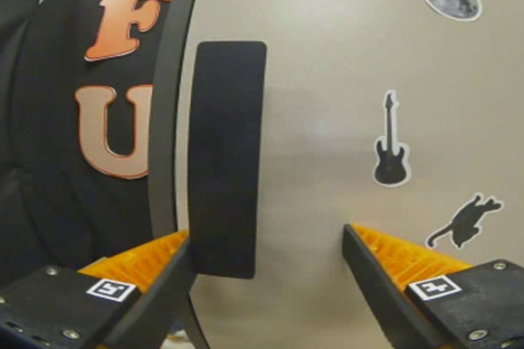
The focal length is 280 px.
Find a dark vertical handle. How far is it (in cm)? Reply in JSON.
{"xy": [224, 119], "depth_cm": 12.2}
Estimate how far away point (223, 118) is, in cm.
12.3
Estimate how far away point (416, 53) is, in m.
0.160
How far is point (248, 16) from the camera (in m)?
0.167
